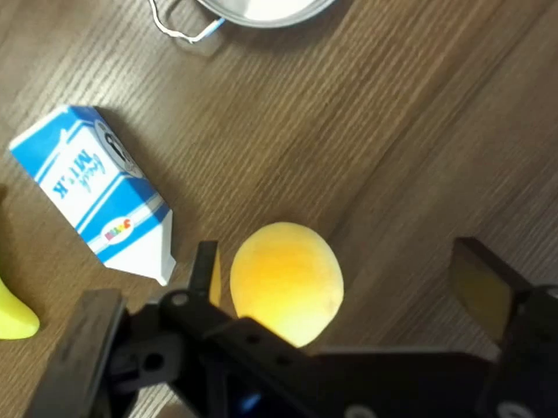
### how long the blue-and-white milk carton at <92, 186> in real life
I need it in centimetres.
10.5 cm.

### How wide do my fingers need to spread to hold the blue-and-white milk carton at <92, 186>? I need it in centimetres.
Looks like 4.6 cm.

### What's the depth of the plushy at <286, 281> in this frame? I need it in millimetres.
Roughly 206 mm.

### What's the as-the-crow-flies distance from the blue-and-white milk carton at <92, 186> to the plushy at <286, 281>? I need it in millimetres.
My estimate is 109 mm.

